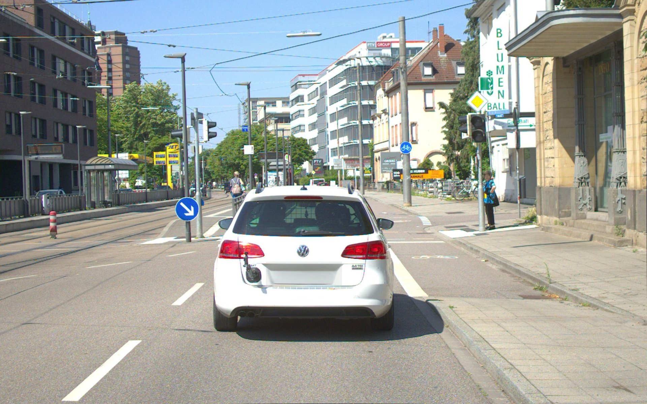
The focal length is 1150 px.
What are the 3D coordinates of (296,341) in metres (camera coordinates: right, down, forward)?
(-0.23, 1.33, 10.73)

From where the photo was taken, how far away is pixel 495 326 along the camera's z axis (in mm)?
11393

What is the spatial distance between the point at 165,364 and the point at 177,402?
149 cm

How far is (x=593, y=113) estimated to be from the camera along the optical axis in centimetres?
2802

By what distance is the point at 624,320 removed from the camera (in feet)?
38.6

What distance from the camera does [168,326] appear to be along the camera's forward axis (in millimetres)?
11993

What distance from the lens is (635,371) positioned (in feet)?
28.3

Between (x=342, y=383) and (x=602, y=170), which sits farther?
(x=602, y=170)

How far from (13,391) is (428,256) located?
47.5ft

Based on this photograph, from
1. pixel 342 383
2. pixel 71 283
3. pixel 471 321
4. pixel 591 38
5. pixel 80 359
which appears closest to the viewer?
pixel 342 383

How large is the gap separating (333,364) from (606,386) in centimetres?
247

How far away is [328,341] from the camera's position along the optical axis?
10.8 meters

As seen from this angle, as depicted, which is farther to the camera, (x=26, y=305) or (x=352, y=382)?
(x=26, y=305)

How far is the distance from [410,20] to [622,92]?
3211cm

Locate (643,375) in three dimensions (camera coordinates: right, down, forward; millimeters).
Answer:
(2351, 1285, 8414)

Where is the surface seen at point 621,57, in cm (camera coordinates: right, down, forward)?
(603, -281, 2320)

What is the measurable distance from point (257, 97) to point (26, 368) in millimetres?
30225

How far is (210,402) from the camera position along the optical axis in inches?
313

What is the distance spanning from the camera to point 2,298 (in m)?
15.6

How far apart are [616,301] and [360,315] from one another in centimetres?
475

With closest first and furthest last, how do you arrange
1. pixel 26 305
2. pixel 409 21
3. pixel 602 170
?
1. pixel 26 305
2. pixel 602 170
3. pixel 409 21

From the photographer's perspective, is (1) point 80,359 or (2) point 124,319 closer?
(1) point 80,359

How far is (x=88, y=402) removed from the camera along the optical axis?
26.0ft
